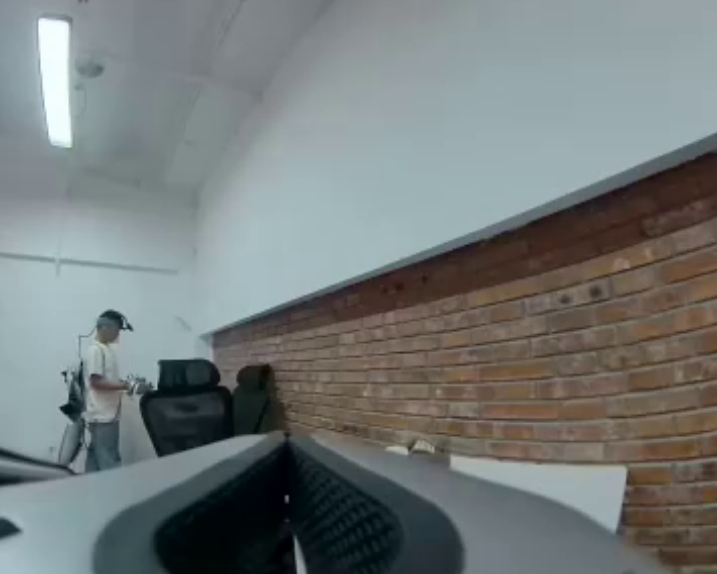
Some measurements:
Operator: Need depth of the spot at (439,265) from the camera.
A. 1.79 m
B. 2.90 m
C. 1.11 m
D. 4.68 m
Robot: C
Operator: Figure out whether the spot at (110,300) or the spot at (314,154) is nearer the camera.
A. the spot at (314,154)
B. the spot at (110,300)
Robot: A
Operator: distance camera the spot at (106,190)
A. 1.40 m
B. 2.50 m
Robot: B
Operator: The spot at (289,91) closer than the spot at (227,168)?
A. No
B. Yes
Robot: B
Operator: Measure the straight-line distance from the spot at (314,154) to the spot at (106,190).
A. 2.69 m
B. 8.02 m
C. 5.57 m
D. 3.87 m
Robot: A
Operator: So how far away from us is the spot at (554,298) in this picture?
A. 0.83 m
B. 0.40 m
C. 3.56 m
D. 1.71 m
Robot: A
Operator: Let me check the distance from the spot at (110,300) to the spot at (289,91).
A. 2.52 m
B. 3.88 m
Robot: A
